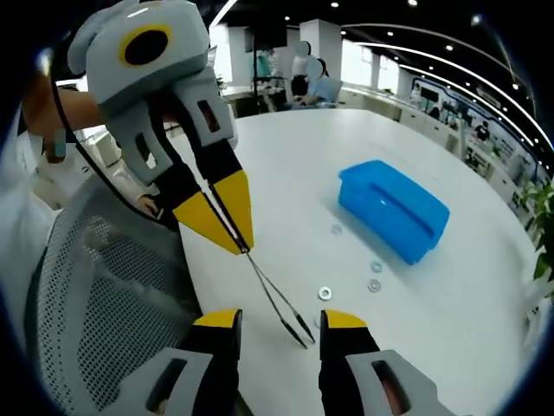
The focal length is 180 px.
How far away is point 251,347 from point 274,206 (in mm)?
197

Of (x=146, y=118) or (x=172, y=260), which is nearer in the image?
(x=146, y=118)

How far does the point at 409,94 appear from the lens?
335.3cm

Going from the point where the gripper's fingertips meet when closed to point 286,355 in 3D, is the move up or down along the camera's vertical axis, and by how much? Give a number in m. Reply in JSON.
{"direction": "down", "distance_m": 0.065}

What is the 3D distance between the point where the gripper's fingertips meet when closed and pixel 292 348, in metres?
0.063

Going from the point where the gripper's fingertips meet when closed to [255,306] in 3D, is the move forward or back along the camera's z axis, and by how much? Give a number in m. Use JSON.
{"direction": "forward", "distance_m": 0.050}

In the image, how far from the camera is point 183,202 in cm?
9.3

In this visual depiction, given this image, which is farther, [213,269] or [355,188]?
[355,188]

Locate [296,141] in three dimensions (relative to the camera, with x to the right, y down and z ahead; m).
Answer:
(0.047, -0.215, 0.463)

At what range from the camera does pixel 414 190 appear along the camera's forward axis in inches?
9.73

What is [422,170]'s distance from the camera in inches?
15.33

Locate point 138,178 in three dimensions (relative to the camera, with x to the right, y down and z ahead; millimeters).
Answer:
(-82, -25, 82)

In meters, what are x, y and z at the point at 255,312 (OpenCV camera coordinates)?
(-0.024, 0.094, 0.171)

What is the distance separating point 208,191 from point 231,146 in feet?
0.774

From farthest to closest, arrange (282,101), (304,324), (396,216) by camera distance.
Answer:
(282,101), (396,216), (304,324)

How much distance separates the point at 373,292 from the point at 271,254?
131mm

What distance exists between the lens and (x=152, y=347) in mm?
108

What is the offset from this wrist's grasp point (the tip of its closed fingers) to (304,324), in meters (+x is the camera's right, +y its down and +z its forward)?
(0.021, 0.041, 0.035)

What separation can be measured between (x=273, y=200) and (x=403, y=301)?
23.8cm

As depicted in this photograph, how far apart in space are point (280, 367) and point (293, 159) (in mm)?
372

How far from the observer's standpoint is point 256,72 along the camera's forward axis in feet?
4.232

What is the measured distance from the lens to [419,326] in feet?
0.459

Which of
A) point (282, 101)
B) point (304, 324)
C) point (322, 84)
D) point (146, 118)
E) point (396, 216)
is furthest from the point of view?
point (282, 101)

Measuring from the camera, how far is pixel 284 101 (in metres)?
2.098

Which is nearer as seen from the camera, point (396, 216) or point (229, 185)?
point (229, 185)

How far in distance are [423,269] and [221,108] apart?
0.955ft

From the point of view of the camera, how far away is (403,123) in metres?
1.932
